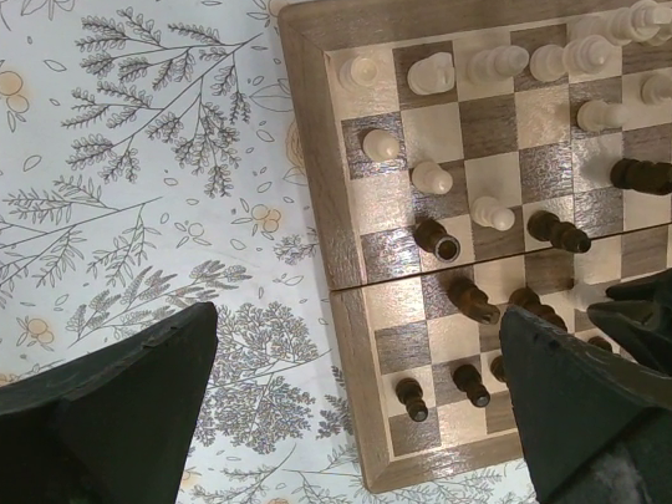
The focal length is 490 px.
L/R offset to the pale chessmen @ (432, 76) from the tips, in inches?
It comes to 1.3 in right.
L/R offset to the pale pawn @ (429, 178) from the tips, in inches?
It comes to 1.4 in right.
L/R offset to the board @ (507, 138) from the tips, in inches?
It comes to 3.1 in right.
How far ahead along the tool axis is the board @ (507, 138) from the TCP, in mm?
131 mm forward.
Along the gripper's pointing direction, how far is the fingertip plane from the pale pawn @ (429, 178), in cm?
About 10.1 cm along the axis.
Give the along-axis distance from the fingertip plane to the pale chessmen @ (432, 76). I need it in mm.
122 mm ahead.
